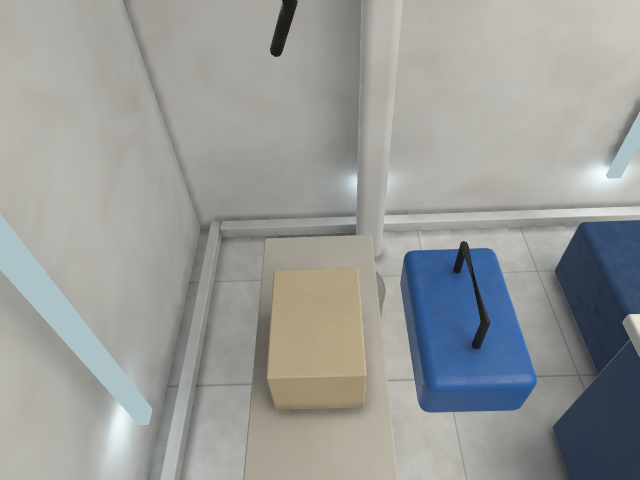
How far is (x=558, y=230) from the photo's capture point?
9.020ft

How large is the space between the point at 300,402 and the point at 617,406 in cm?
109.6

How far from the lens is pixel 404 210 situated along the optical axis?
109.13 inches

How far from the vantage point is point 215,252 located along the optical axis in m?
2.657

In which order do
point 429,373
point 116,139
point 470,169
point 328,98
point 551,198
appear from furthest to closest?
point 551,198 → point 470,169 → point 328,98 → point 116,139 → point 429,373

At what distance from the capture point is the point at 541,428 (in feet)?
6.616

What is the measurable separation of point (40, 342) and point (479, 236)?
2.248m

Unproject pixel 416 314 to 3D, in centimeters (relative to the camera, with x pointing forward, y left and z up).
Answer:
(129.0, -26.3, -20.3)

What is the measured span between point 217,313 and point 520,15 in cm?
195.1

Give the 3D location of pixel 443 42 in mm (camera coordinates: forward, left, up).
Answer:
(2016, -526, 841)

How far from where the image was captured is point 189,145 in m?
2.407

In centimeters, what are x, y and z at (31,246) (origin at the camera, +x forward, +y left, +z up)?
(125.3, 76.3, -1.7)

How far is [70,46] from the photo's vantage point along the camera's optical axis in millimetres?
1479

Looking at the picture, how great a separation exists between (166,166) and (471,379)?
1.757 m

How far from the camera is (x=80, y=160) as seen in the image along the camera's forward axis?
1515mm

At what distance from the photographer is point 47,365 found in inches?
51.36

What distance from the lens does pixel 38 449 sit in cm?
125.3

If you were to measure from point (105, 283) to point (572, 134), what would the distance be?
2.249 metres

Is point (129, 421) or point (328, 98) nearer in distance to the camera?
point (129, 421)

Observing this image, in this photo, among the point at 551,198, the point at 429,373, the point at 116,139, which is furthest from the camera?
the point at 551,198

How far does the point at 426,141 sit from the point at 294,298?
1.515 m

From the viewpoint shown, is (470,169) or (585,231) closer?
(585,231)

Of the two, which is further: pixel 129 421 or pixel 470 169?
pixel 470 169
